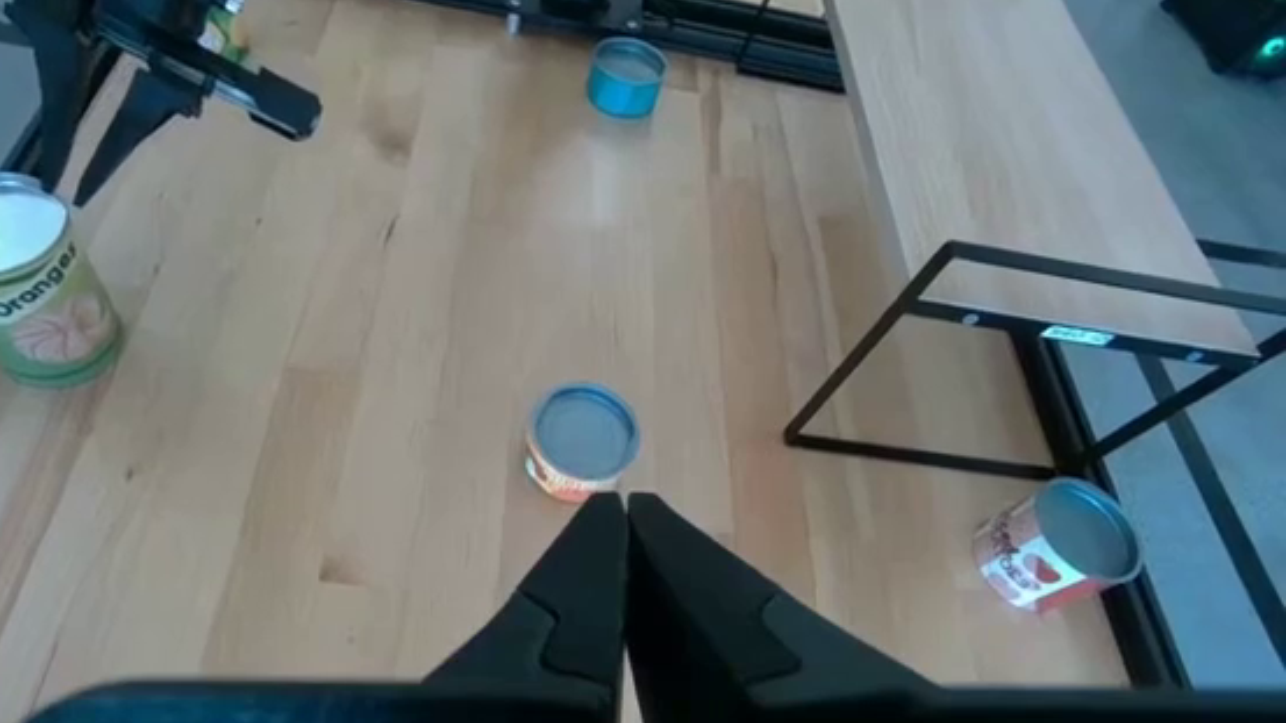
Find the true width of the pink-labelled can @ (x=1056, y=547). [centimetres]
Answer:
Best guess: 6.0 centimetres.
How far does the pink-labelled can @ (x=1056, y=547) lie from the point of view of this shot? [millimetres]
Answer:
The depth is 418 millimetres.
